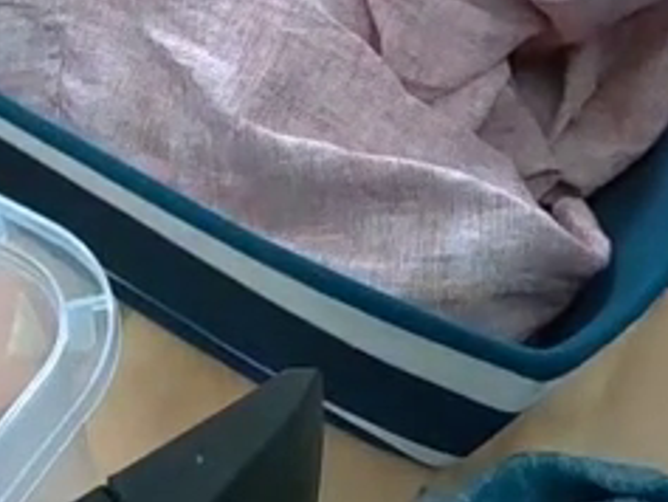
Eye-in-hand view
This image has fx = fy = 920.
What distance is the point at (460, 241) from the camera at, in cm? 27.3 centimetres
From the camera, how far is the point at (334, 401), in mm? 328 millimetres
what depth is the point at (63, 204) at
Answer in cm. 32.1 centimetres
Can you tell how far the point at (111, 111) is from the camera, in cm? 30.8 centimetres
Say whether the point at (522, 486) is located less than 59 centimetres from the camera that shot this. Yes
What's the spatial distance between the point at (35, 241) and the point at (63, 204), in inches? 3.9 inches
